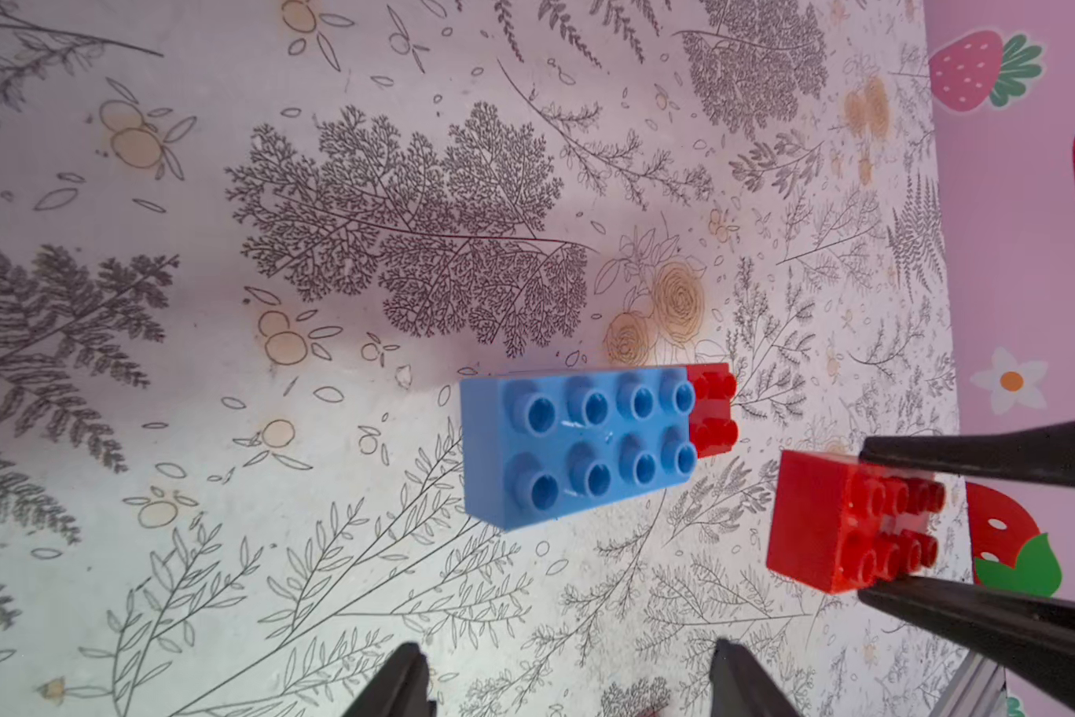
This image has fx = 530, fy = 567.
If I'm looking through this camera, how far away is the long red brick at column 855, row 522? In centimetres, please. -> approx. 14.3 centimetres
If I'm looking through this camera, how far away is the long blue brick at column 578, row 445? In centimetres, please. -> approx. 12.9 centimetres
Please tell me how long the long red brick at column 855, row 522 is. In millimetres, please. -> approx. 50 millimetres
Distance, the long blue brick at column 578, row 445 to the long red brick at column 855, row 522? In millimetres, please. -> approx. 79 millimetres
